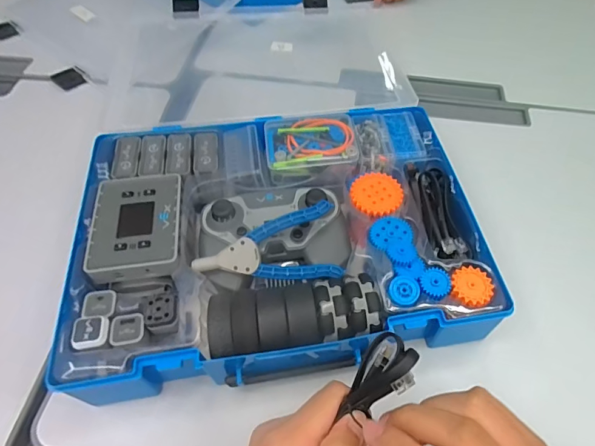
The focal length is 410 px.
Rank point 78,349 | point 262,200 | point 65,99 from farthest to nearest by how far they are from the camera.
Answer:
point 65,99
point 262,200
point 78,349

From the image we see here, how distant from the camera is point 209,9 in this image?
644 mm

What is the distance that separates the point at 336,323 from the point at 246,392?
0.337 feet

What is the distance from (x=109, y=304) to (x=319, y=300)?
0.565 ft

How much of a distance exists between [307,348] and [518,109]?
46.5cm

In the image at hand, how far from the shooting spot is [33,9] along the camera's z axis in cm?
74.4

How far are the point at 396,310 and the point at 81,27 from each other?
2.201ft

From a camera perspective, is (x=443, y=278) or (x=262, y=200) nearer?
(x=443, y=278)

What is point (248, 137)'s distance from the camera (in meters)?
0.447

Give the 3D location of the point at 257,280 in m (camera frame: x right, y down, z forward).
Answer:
(-0.039, 0.058, 0.421)

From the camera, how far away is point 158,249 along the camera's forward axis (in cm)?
36.9

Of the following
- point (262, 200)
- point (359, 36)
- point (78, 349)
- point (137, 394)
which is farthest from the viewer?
point (359, 36)

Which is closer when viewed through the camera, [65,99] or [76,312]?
[76,312]

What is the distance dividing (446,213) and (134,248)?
0.288 meters

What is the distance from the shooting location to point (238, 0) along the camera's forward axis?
0.658m

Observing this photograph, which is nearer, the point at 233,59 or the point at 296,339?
the point at 296,339

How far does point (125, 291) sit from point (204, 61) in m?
0.399

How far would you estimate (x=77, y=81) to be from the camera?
61.3 cm

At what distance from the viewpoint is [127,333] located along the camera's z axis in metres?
0.331

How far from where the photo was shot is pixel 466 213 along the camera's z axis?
1.259 feet

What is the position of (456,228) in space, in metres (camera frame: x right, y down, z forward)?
(0.151, 0.005, 0.383)

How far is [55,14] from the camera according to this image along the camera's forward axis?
720mm

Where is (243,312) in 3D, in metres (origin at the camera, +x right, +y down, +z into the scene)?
(-0.042, 0.071, 0.334)
